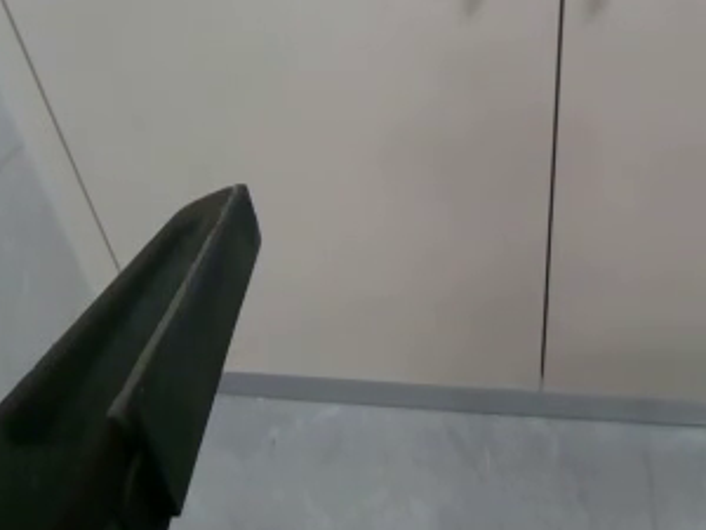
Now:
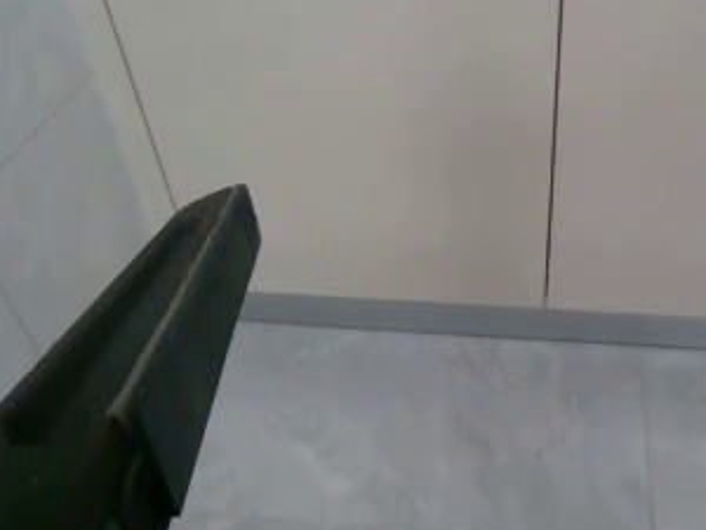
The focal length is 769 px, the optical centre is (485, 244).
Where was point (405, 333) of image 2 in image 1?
[388, 408]
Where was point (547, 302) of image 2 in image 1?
[543, 385]
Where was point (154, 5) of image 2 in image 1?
[86, 71]
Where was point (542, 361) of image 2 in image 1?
[539, 442]
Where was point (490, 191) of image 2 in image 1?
[479, 273]
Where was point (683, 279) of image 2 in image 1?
[697, 364]
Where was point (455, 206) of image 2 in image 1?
[439, 287]
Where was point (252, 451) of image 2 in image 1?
out of view
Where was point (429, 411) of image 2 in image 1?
[413, 502]
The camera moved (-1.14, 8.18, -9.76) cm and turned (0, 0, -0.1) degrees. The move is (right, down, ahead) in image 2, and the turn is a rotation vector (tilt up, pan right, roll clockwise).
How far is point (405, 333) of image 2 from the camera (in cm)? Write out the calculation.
Match in image 1: (388, 408)
Lens distortion: small
With the camera's turn undone = (388, 408) rotated by (0, 0, 0.1) degrees = (388, 408)
Parallax in y = 408 - 333 = 75 px
Pixels from centre = 408 - 244 = 164 px
Depth = (focal length * move down - pixels from centre * move ahead) / parallax = (769 * 8.18 - 164 * (-9.76)) / 75 = (6290.42 - (-1600.64)) / 75 = 7891.06 / 75 = 105.2 cm
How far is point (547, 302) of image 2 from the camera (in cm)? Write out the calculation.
Match in image 1: (543, 385)
Lens distortion: small
With the camera's turn undone = (543, 385) rotated by (0, 0, 0.1) degrees = (543, 385)
Parallax in y = 385 - 302 = 83 px
Pixels from centre = 385 - 244 = 141 px
Depth = (focal length * move down - pixels from centre * move ahead) / parallax = (769 * 8.18 - 141 * (-9.76)) / 83 = (6290.42 - (-1376.16)) / 83 = 7666.58 / 83 = 92.4 cm
